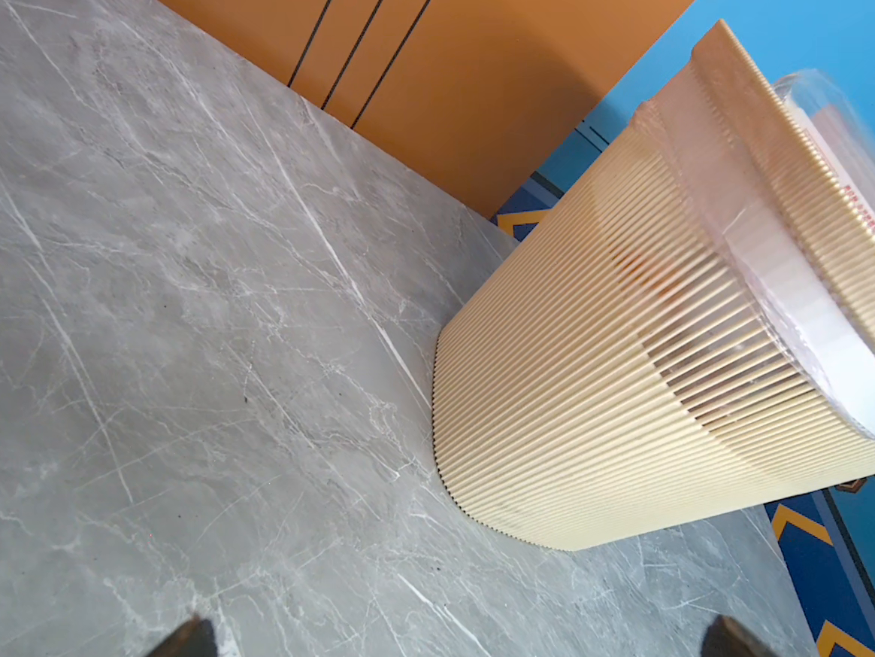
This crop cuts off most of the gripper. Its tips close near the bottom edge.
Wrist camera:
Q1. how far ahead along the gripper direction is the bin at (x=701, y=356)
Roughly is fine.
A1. 0.16 meters

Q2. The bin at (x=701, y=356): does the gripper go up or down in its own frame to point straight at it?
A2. down

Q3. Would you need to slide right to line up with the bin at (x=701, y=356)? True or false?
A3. true

